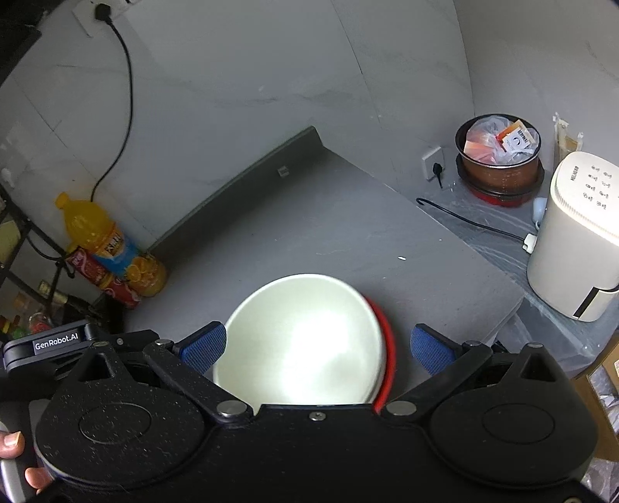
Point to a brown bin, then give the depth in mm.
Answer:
(499, 154), 518 mm

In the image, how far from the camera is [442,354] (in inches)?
3.91

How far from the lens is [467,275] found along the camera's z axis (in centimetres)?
29.5

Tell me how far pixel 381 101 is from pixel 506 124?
0.32m

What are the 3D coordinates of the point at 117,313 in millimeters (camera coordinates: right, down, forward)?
(-450, 126, 527)

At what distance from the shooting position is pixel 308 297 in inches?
9.98

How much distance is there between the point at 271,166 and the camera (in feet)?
1.83

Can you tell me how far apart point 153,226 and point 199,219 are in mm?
103

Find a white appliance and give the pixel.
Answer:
(580, 236)

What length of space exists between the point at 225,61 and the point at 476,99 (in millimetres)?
727

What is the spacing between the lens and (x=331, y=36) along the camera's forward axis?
45.2 cm

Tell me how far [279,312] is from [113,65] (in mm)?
492

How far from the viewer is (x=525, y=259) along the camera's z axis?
482mm

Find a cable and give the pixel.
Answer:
(471,222)

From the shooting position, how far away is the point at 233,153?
0.52 m

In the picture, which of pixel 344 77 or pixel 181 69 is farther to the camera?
pixel 344 77

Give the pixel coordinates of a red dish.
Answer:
[389, 355]

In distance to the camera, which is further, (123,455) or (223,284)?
(223,284)

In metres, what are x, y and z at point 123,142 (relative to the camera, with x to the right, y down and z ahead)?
(-0.351, -0.209, 0.405)

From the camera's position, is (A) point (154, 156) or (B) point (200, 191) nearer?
(A) point (154, 156)

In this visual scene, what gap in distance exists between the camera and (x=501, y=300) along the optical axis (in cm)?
26.0
